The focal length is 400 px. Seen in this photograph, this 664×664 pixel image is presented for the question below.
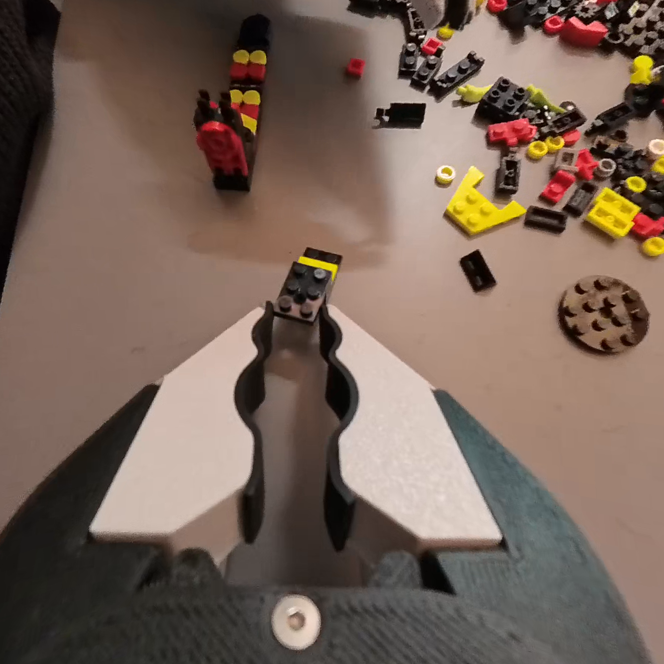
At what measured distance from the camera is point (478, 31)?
21.7cm

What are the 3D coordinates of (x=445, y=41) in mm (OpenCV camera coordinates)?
(56, -146, 214)

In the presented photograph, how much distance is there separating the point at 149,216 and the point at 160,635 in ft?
0.56

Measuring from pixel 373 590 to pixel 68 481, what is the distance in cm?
5.5

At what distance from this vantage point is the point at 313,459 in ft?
0.49

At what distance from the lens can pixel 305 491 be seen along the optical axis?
0.15m

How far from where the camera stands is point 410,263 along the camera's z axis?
176 mm

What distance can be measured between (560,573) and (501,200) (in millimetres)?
162

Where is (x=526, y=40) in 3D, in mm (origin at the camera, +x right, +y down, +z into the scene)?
(96, -146, 216)

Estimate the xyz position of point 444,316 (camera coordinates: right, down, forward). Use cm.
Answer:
(4.5, -0.6, 16.9)

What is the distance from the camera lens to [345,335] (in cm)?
11.4

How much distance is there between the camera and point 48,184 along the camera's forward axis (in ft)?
0.59

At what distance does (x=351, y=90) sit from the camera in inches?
8.03

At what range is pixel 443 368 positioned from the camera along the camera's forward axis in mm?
163

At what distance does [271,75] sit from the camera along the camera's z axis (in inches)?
8.09

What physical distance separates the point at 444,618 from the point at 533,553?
2.1cm
